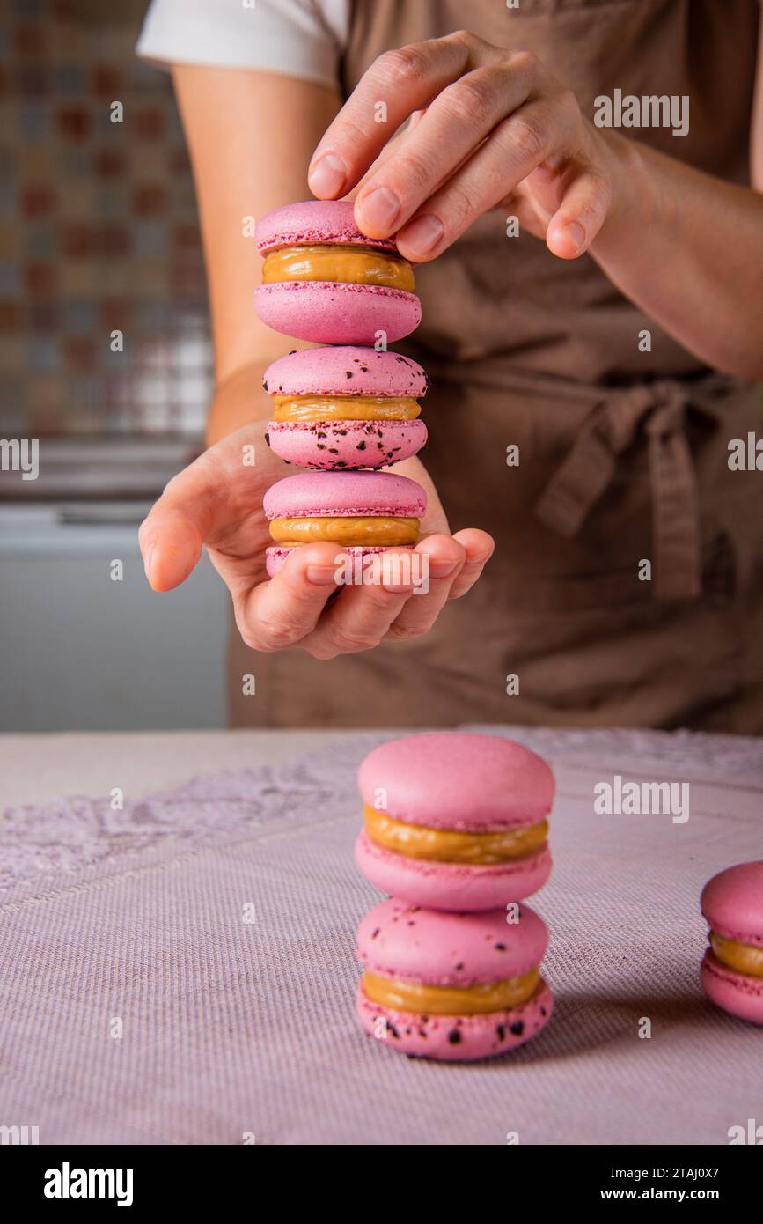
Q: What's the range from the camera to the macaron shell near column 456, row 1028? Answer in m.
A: It's 0.450m away.
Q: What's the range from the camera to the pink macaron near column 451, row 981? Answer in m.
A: It's 0.456m away.
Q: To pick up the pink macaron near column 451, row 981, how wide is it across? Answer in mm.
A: I'd say 46mm.
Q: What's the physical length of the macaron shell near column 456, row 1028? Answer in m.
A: It comes to about 0.045m.
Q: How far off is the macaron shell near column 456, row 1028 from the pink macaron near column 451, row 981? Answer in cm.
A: Somewhere around 1.2cm.
